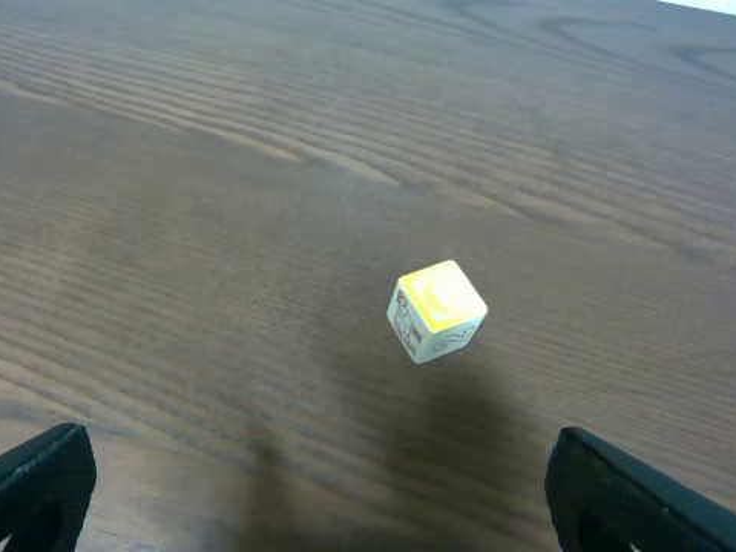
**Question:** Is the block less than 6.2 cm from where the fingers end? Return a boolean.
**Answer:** False

